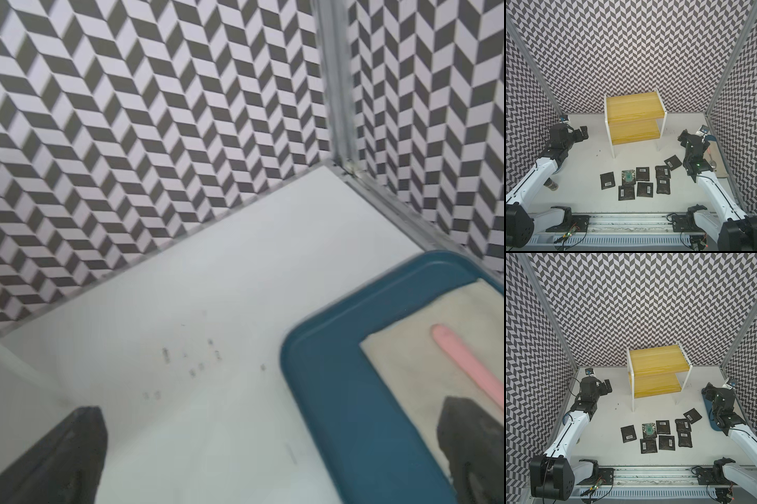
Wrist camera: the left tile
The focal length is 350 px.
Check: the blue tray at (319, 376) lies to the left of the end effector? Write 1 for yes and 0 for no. 0
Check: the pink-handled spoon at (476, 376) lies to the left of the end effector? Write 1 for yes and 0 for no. 0
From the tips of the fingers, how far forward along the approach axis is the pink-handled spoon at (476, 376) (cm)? 13.6 cm
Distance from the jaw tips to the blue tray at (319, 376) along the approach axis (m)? 0.170 m
